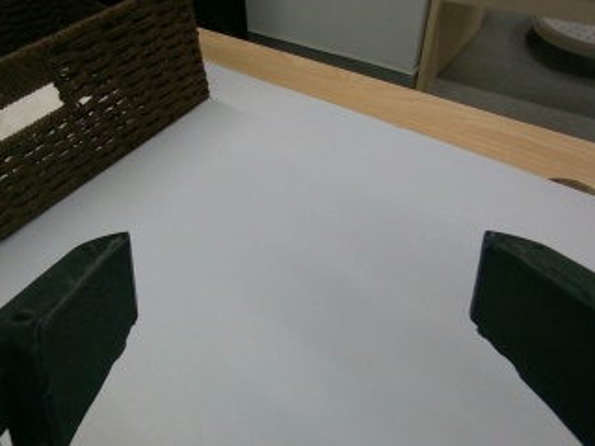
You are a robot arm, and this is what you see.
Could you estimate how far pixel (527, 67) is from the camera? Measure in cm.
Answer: Roughly 156 centimetres.
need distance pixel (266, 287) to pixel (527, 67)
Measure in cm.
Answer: My estimate is 167 centimetres.
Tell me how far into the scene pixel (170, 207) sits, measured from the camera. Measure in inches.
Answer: It's 13 inches away.
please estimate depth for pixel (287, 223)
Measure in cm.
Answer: Pixel (287, 223) sits about 31 centimetres away.
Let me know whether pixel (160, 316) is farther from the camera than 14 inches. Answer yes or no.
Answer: no
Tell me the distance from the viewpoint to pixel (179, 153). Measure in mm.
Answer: Somewhere near 369 millimetres.
